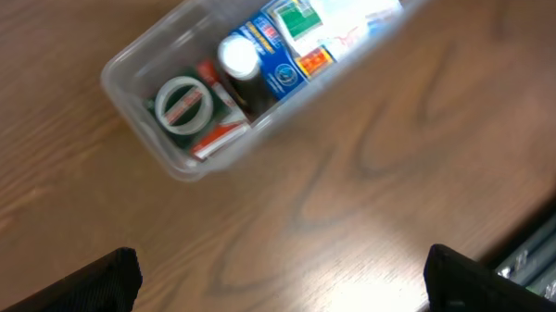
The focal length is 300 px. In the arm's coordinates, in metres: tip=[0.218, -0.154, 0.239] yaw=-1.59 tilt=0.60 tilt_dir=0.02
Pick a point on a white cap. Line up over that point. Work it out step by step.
White cap: at (238, 54)
Where the gripper would land: (279, 217)
Error right in the picture ≈ -0.032 m
Error up in the picture ≈ 0.135 m
Picture right, in the arm's axes = (cos(yaw), sin(yaw)) = (cos(-1.59), sin(-1.59)) = (-0.019, -1.000)
Picture up, in the arm's axes = (-sin(yaw), cos(yaw)) = (1.000, -0.019)
Move = error right × picture right + error up × picture up = -0.032 × (-0.019, -1.000) + 0.135 × (1.000, -0.019) = (0.136, 0.029) m
Goal = tip + move = (0.218, -0.154) + (0.136, 0.029) = (0.354, -0.125) m
Length of the move = √(0.136² + 0.029²) = 0.139 m
Already lined up (within 0.02 m)? 0.139 ≥ 0.02, so no
